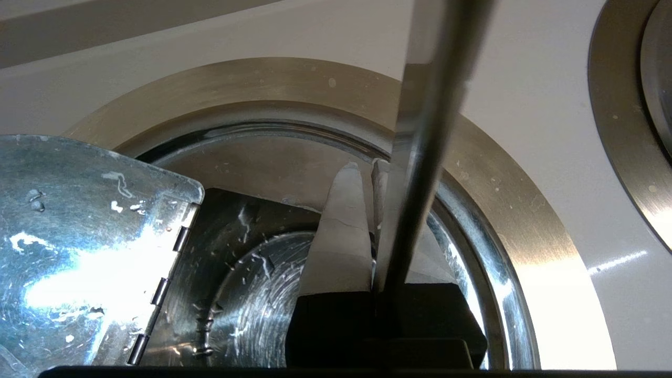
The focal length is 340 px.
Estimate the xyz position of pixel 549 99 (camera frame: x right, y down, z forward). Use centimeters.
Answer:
(12.5, -5.5, 19.8)

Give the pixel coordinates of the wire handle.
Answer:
[430, 158]

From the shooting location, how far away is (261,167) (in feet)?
0.593

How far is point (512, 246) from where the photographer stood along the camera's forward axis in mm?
161

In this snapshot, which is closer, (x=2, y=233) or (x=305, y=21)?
(x=2, y=233)

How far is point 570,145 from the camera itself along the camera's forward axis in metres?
0.187

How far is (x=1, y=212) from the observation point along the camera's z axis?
0.462 feet

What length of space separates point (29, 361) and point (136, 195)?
7.6 cm

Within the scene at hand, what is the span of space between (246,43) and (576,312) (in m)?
0.225

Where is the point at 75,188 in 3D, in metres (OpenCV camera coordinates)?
(-0.118, -0.002, 0.153)

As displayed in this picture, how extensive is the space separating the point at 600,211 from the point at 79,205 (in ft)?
0.830

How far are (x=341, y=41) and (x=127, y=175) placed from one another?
14.2cm

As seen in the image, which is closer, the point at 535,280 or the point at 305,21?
the point at 535,280

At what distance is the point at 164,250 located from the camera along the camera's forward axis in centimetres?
16.0

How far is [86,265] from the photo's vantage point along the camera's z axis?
148 millimetres

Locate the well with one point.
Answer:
[252, 294]

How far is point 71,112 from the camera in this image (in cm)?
19.0

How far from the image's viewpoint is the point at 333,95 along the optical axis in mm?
188
